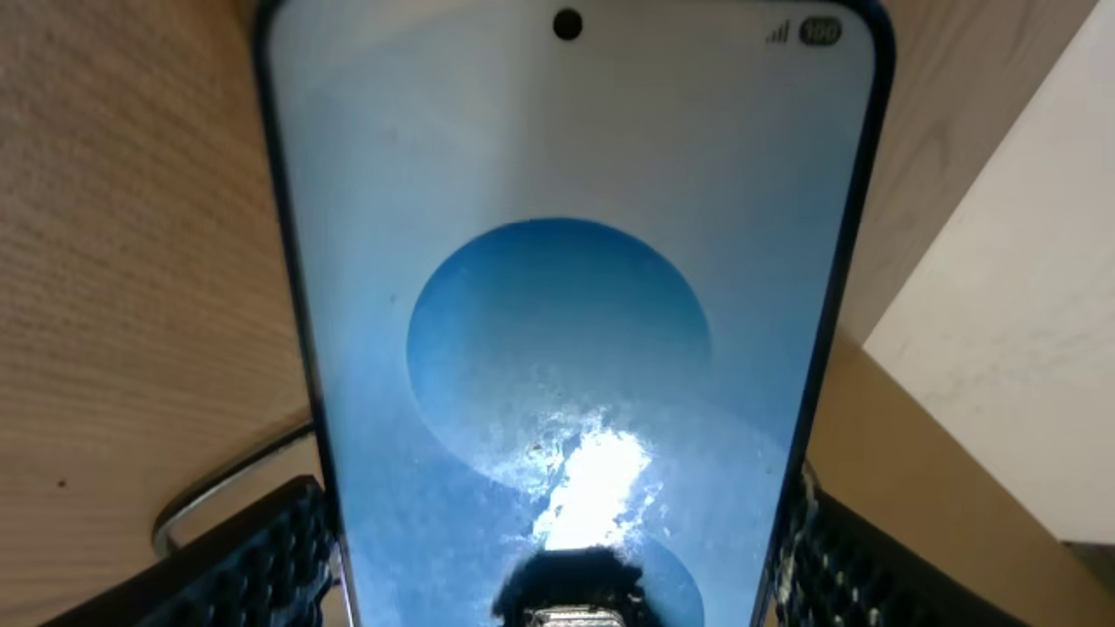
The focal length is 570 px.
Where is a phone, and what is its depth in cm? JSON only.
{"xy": [570, 168], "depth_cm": 6.9}
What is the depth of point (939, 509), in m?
0.809
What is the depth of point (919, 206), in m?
0.440
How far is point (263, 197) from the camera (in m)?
0.122
